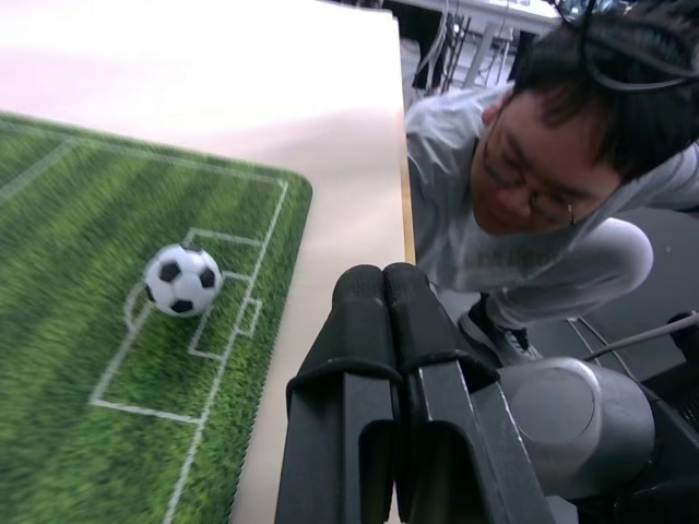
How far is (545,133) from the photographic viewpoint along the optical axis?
0.374 meters

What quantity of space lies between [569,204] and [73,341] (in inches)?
16.67

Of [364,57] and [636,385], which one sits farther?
[364,57]

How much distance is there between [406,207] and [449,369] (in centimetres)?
14.1

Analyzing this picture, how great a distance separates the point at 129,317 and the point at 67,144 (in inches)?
4.39

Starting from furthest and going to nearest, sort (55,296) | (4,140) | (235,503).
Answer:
(4,140) → (55,296) → (235,503)

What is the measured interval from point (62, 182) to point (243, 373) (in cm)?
11.7

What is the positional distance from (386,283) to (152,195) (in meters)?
0.126

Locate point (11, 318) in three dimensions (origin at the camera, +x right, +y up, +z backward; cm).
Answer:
(-9.7, -1.6, -12.3)

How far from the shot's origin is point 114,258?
146 millimetres

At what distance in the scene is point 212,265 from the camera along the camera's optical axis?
138mm

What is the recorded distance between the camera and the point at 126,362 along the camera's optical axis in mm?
119

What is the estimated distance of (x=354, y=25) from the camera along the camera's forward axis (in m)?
0.426

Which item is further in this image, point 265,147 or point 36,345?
point 265,147

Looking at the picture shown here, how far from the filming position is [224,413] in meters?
0.114

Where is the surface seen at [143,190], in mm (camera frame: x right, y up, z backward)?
(-85, 30, -177)

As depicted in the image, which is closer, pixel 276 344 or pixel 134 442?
pixel 134 442

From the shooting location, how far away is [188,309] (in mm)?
132

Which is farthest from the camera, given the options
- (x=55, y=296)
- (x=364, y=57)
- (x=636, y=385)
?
(x=364, y=57)

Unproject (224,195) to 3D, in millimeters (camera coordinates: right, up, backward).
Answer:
(-53, 29, -182)

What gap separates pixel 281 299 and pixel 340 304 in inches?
2.81

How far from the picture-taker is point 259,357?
0.128m

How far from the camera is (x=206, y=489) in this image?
0.331ft
